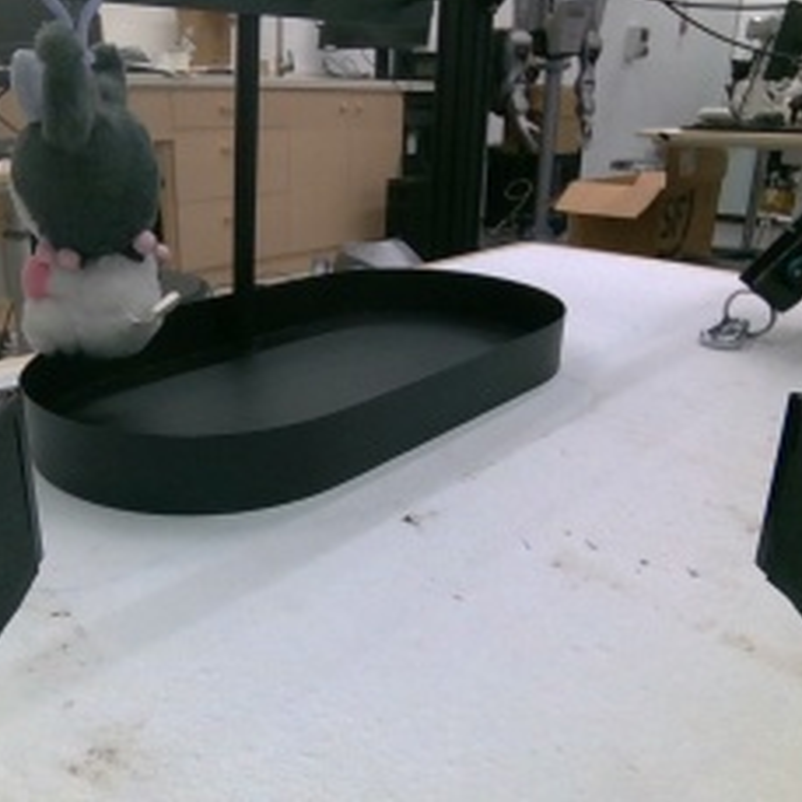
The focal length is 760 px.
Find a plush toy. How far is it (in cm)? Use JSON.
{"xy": [89, 183], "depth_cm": 29.0}
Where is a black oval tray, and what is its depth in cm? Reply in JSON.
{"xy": [299, 376], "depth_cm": 38.7}
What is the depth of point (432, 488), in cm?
27.9
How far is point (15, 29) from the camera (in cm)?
177.3
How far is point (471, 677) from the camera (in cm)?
18.8
